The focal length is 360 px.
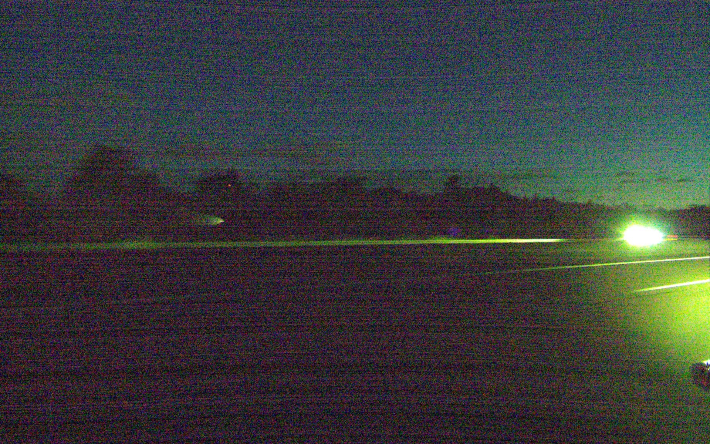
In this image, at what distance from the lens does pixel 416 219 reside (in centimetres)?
4054

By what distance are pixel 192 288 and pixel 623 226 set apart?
75.7 m

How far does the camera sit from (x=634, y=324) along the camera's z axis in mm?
5581

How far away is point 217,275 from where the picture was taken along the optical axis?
30.6ft

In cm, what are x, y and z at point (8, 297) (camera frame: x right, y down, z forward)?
(-649, 129, 677)

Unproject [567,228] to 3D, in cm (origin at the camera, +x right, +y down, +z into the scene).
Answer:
(3228, 57, 5619)

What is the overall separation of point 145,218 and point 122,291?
2208 cm

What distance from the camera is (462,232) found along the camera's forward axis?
4531 cm

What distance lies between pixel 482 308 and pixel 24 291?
9.00 meters

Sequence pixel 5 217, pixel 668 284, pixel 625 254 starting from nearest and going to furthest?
1. pixel 668 284
2. pixel 625 254
3. pixel 5 217

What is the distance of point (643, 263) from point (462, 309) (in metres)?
13.2

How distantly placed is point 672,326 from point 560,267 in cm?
824

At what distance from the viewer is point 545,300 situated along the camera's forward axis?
23.7 ft

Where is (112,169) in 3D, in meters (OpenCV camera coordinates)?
(-46.29, -10.03, 68.73)

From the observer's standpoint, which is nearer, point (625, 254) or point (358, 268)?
point (358, 268)

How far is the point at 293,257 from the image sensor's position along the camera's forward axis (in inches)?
414

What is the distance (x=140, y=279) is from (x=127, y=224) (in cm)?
2007

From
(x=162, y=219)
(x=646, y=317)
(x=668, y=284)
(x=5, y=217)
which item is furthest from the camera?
(x=162, y=219)

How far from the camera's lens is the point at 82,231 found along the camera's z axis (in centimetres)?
2498

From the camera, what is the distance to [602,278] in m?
10.7

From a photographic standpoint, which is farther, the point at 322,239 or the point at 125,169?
the point at 125,169

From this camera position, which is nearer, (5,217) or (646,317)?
(646,317)

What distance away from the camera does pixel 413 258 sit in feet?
41.8
